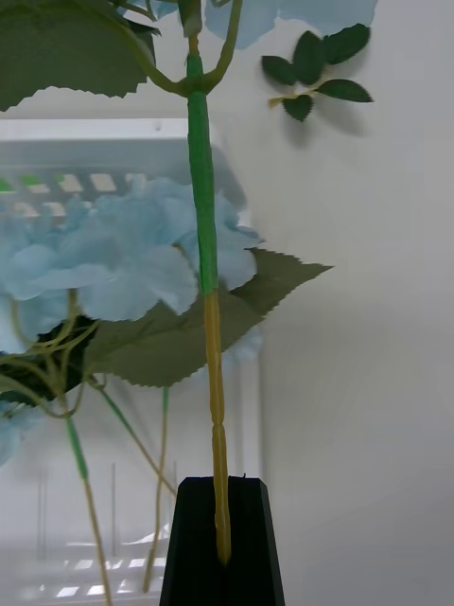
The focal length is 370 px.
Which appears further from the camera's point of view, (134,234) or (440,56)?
(440,56)

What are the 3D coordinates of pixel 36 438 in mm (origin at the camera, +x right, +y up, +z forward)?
(-159, -114, 310)

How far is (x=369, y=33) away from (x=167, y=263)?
353mm

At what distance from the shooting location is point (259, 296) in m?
0.27

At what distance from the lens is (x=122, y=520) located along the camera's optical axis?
0.998ft

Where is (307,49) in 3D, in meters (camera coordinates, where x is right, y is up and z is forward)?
(0.083, 0.255, 0.369)

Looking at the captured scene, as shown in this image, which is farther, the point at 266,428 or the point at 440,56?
the point at 440,56

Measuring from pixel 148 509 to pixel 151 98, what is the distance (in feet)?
1.24

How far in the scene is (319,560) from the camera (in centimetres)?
31.7

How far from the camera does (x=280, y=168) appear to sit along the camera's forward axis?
35.9cm

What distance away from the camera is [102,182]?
0.27 meters

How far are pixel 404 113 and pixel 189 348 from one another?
0.33 meters

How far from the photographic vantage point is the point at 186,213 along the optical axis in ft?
0.67

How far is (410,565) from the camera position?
32.0 cm

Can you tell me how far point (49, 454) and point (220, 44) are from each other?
0.42 metres

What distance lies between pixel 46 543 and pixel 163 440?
122 mm

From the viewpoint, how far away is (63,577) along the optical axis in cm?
29.6

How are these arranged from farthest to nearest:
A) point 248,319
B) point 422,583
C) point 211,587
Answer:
point 422,583 → point 248,319 → point 211,587

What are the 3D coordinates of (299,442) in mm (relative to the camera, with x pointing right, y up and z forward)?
(66, -124, 329)

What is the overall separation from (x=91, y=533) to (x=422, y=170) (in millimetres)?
448

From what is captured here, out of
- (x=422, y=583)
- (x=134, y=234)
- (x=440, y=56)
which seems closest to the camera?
(x=134, y=234)

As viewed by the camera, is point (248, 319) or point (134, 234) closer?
point (134, 234)

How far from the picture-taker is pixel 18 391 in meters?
0.27
